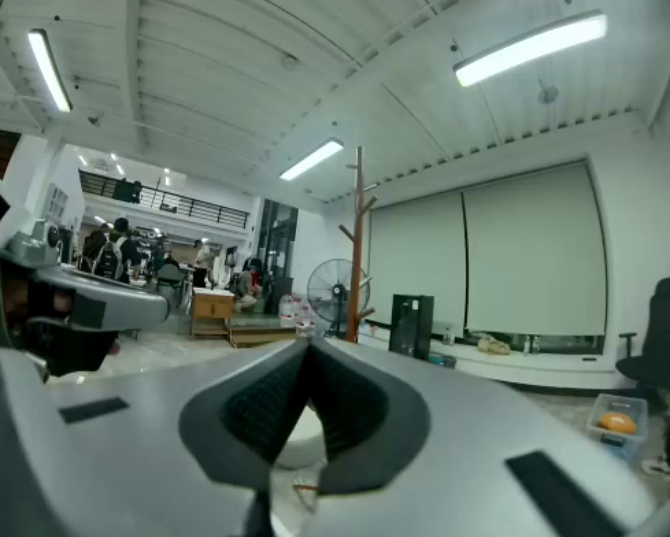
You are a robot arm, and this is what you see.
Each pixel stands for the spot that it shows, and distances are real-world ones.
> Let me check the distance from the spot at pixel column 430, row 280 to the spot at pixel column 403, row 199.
About 1.40 meters.
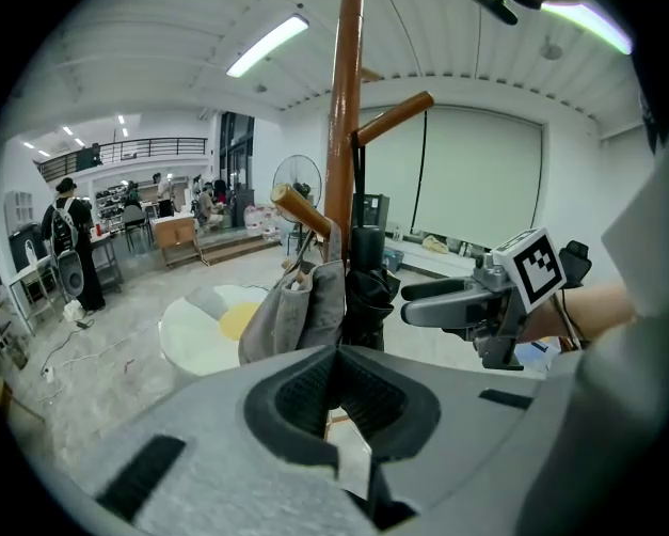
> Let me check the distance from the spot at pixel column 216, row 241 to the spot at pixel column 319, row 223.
About 3.18 meters.
